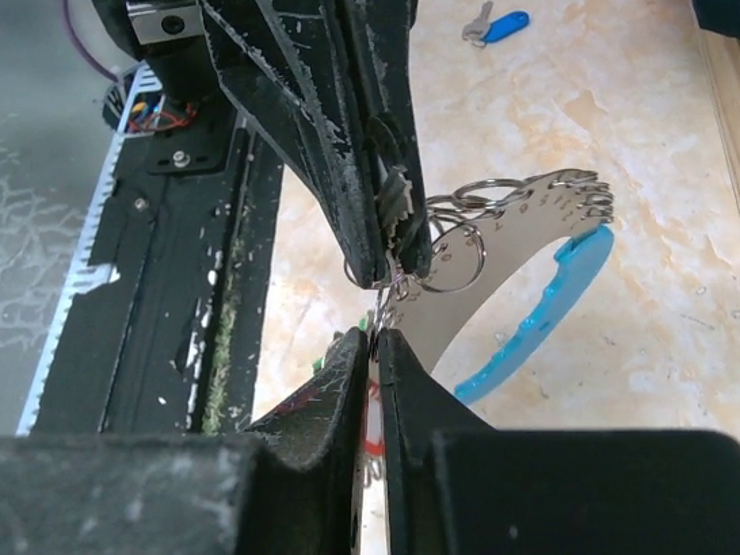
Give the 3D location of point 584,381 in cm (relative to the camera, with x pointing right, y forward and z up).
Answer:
(13.0, 31.7, -6.3)

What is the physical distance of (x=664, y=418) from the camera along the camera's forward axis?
299 mm

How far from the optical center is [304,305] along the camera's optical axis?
14.91 inches

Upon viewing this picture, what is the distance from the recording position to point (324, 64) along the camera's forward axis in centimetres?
9.8

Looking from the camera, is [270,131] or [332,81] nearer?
[332,81]

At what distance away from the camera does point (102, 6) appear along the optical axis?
377mm

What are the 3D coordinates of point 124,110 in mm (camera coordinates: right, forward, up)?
(-233, 507, 159)

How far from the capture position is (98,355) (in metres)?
0.387

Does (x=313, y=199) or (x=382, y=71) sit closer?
(x=382, y=71)

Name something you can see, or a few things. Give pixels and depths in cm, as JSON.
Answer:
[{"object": "loose blue-headed key", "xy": [499, 25], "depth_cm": 46.0}]

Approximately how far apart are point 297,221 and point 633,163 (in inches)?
9.97

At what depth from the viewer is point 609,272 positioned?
0.344 metres

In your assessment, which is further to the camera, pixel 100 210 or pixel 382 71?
pixel 100 210

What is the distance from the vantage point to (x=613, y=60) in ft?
1.388

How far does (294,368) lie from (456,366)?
107 mm

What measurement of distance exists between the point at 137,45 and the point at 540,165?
327 mm

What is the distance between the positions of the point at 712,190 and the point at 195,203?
1.274ft

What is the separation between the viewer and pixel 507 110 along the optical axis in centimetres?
42.1
